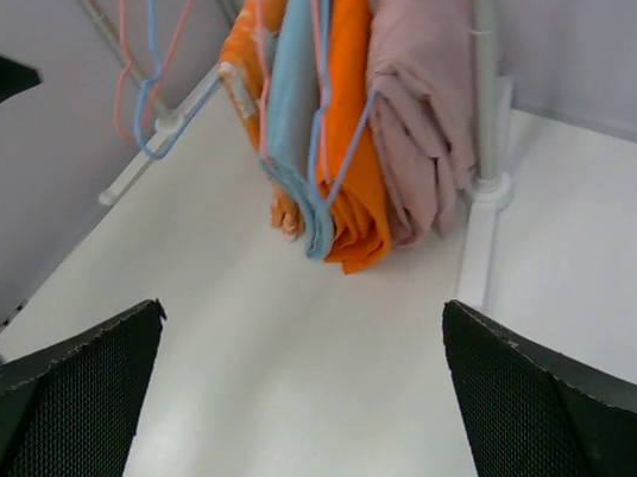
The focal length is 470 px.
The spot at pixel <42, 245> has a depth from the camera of 77.9 cm.
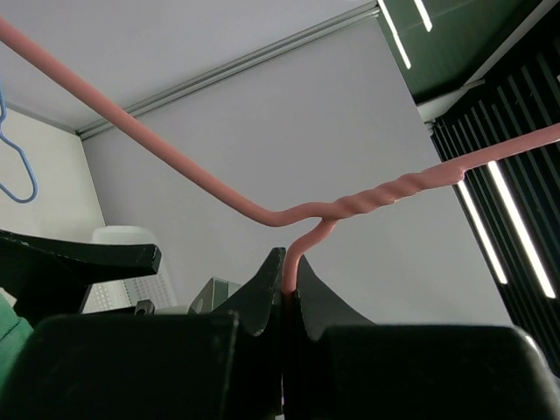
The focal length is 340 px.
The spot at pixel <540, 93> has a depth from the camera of 199.4 cm.
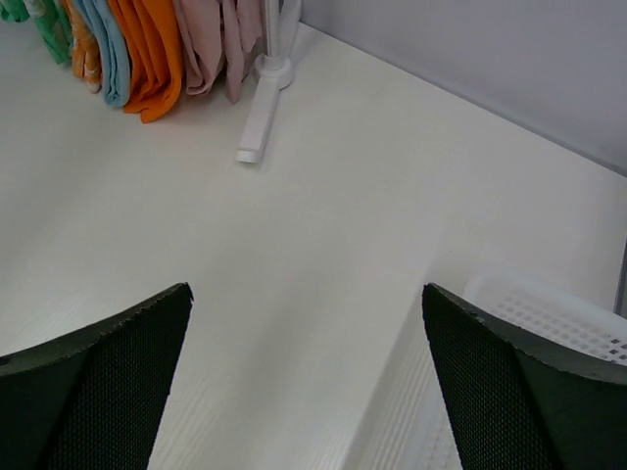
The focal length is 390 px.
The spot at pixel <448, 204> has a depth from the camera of 53.8 cm.
